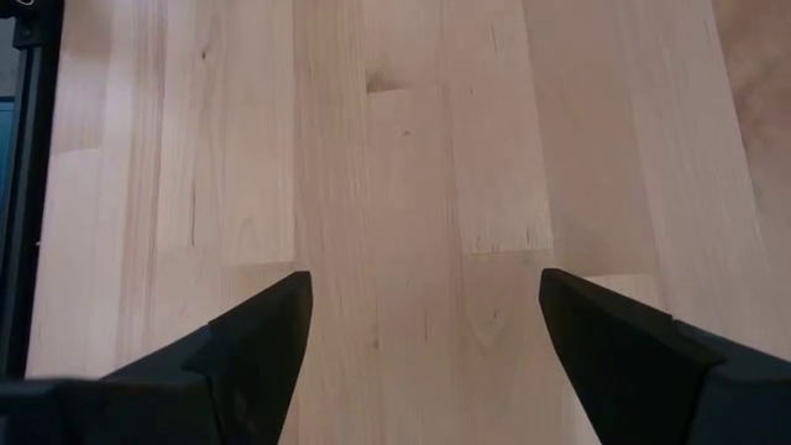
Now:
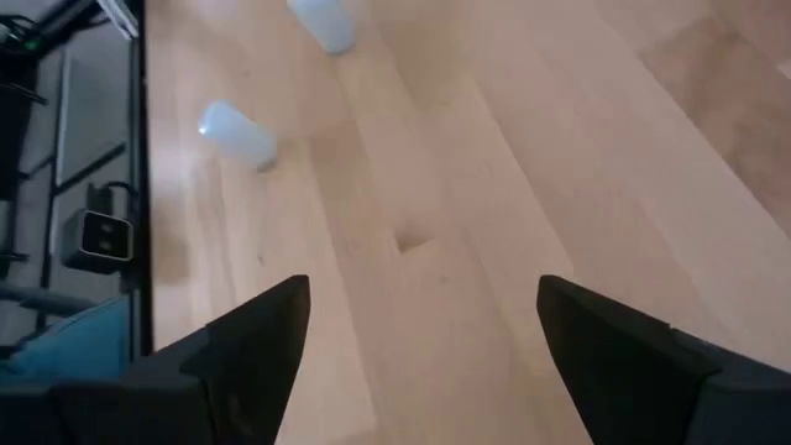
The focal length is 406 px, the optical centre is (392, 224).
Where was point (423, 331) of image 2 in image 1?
[367, 180]
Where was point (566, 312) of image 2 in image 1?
on the gripper
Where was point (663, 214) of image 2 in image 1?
[650, 130]
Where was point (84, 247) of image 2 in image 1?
out of view
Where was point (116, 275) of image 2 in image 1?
[8, 22]
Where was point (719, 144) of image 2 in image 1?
[736, 76]
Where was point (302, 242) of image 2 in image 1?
[256, 50]
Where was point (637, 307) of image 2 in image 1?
[589, 212]
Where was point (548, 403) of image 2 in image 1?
[471, 279]
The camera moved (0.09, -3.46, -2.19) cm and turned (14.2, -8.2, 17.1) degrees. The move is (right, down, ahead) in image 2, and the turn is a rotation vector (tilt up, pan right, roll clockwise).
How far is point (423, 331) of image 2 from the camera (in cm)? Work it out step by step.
In image 1: (367, 180)
Lens distortion: small
Corrected for the turn = (367, 180) rotated by (-14.2, 8.2, -17.1) degrees = (428, 281)
Shift in y = 281 - 331 = -50 px
Pixels from centre = 281 - 224 = 57 px
Depth = (focal length * move down - pixels from centre * move ahead) / shift = (406 * (-3.46) - 57 * (-2.19)) / (-50) = (-1404.76 - (-124.83)) / (-50) = -1279.93 / (-50) = 25.6 cm
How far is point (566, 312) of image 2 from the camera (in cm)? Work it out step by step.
In image 1: it moves with the camera, so can't triangulate
Depth: about 9.4 cm
